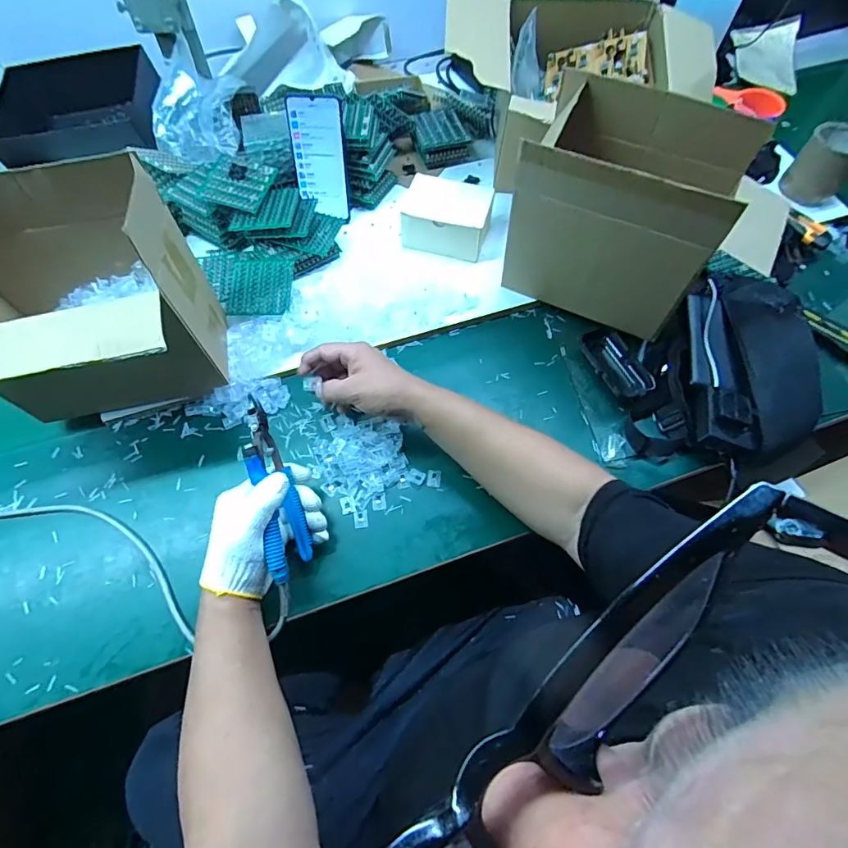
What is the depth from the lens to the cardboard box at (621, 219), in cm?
57.5
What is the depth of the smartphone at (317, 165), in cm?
66.8
